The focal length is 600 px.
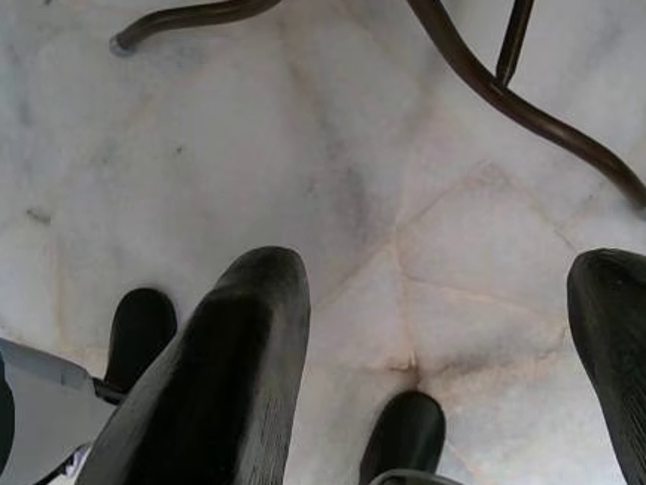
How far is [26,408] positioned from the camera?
37.3cm

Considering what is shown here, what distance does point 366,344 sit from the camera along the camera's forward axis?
651 mm

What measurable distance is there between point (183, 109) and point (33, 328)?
30.4 cm

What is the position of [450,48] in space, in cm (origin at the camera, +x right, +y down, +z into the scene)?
(10.6, -16.0, 48.8)

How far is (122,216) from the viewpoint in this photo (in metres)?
0.710

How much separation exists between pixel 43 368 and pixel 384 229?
38.7cm

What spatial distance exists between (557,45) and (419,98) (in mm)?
174

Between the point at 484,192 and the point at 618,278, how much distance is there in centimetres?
60.2

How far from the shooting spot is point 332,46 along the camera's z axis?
71.6 cm

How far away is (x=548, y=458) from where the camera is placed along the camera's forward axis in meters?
0.611

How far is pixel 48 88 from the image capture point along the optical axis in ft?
2.465

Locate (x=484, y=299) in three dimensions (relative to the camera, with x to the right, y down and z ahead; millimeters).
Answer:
(175, 62, 645)

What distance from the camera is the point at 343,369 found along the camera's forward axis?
0.649 meters

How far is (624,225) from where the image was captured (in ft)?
2.113

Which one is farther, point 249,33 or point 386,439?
point 249,33

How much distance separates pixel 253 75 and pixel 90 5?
23.8cm

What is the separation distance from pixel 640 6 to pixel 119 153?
2.104 feet

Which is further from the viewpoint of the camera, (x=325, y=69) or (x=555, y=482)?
(x=325, y=69)

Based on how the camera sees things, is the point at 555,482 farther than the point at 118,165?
No

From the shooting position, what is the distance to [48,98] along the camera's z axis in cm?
74.9

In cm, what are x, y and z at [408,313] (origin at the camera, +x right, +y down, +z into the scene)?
(9.4, 7.6, 65.2)
